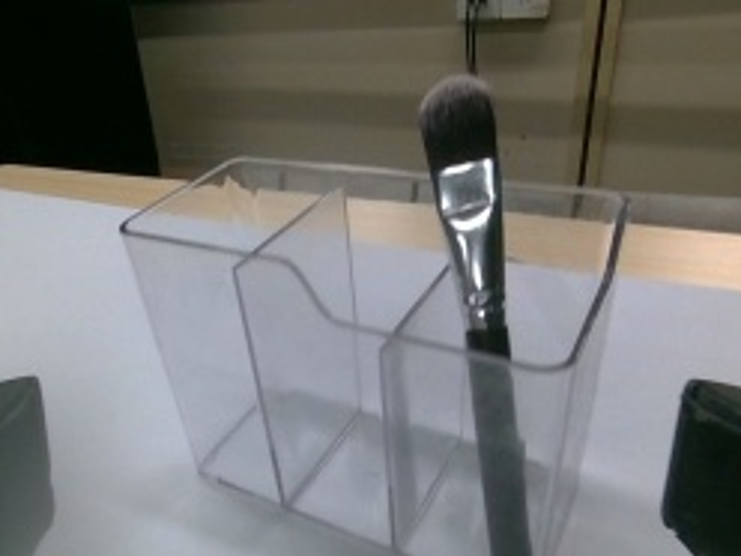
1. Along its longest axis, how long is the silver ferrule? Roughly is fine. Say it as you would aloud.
two inches
